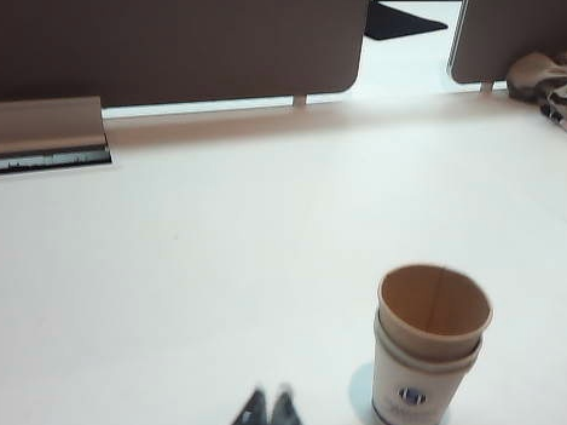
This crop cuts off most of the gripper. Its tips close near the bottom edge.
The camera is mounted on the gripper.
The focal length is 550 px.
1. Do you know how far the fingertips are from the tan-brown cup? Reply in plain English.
approx 13.0 inches
